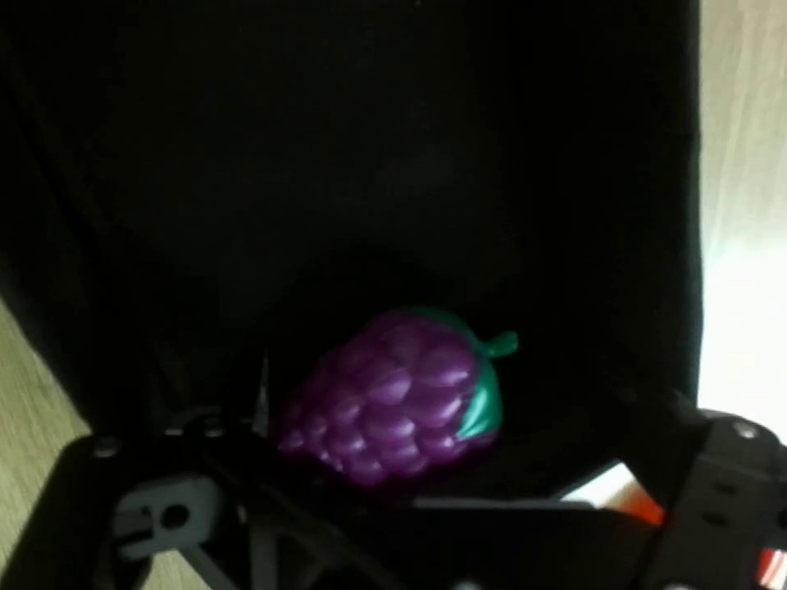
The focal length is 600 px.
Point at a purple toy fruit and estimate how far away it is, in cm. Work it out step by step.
Position in the image: (393, 408)
Edges: (314, 371), (499, 427)
Size in pixels = √((499 - 314)² + (427 - 371)²) = 193 px
Physical size ≈ 5.6 cm
Distance from the camera = focal length · physical size / size in pixels = 600 · 5.6 / 193 = 17.4 cm
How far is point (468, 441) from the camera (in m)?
0.17
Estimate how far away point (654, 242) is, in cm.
16.5
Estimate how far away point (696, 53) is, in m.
0.14
